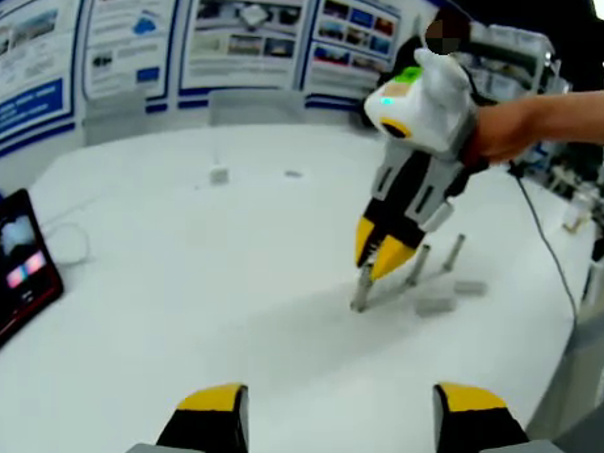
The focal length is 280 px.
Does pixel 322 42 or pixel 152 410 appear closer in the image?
pixel 152 410

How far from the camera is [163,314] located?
0.251 metres

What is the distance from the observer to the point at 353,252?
14.87 inches

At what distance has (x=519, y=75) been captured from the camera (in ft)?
7.846

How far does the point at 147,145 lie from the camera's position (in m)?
0.769

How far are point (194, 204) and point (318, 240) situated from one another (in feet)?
0.730

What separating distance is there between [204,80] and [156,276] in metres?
2.025

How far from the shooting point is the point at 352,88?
2.462m

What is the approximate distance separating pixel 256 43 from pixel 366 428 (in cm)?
236.0

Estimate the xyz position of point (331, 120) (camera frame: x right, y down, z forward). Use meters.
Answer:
(0.264, -1.044, 2.578)

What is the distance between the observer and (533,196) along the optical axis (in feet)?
3.075

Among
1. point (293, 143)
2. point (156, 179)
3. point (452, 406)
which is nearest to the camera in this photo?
point (452, 406)

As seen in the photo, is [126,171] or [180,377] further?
[126,171]

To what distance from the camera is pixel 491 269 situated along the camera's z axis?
0.379 metres

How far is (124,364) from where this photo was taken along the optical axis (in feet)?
0.631

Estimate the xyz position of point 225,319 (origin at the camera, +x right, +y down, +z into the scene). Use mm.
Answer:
(-78, 90, 257)

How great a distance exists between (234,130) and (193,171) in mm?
462

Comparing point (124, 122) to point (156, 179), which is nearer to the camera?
point (156, 179)

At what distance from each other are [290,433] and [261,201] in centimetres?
37.7

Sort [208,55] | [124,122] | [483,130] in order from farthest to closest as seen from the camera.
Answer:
1. [208,55]
2. [124,122]
3. [483,130]

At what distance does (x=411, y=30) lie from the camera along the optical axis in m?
2.258

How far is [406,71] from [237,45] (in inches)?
84.12

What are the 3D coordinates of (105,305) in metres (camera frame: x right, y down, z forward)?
(-0.222, 0.078, 0.245)
